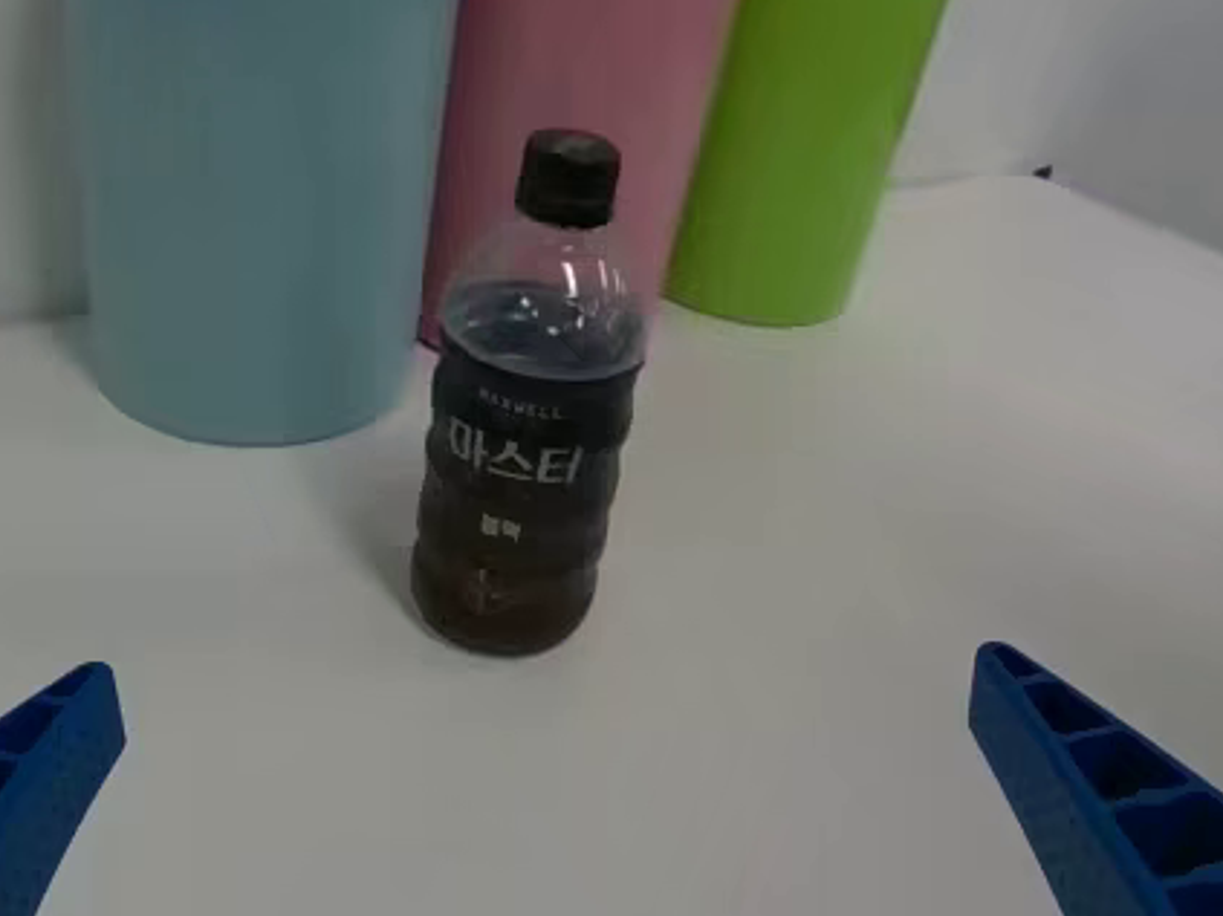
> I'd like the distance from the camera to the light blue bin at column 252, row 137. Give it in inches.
17.0
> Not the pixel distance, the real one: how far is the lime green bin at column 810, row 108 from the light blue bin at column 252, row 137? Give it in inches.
12.6
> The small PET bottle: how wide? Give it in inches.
2.6
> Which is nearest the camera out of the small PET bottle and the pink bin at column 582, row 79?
small PET bottle
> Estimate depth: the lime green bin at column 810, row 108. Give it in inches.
24.4
